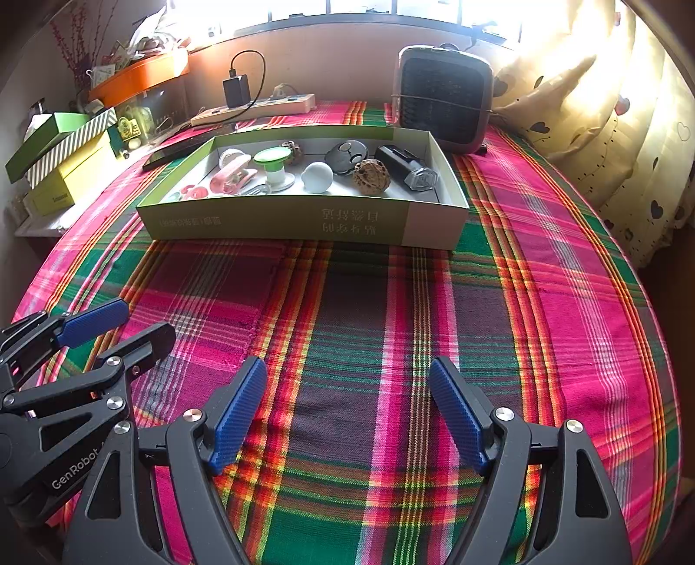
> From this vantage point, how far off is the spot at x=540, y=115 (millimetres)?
Close to 334 mm.
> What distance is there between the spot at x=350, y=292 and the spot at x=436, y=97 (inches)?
The distance is about 10 in.
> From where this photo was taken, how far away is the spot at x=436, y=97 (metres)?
Around 0.23 m.
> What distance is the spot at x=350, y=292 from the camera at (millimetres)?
150 mm from the camera.
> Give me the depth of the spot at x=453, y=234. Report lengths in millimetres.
156 mm.
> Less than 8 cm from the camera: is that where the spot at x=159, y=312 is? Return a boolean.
false
